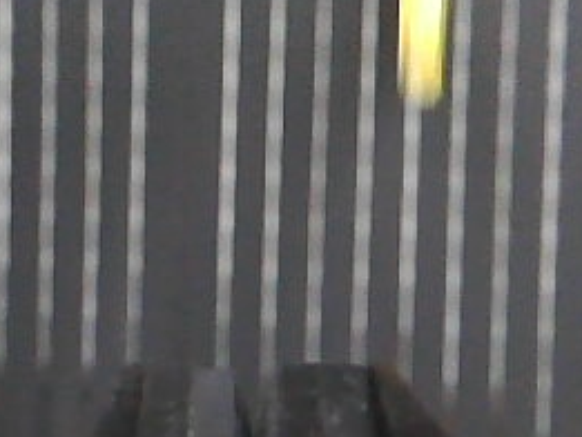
the spot at (424, 25) distance from viewpoint - 373 millimetres
the spot at (170, 163) range from camera - 386 millimetres
the spot at (159, 206)–the spot at (239, 59) distance - 59 millimetres
the spot at (415, 431) distance from viewpoint - 100 millimetres
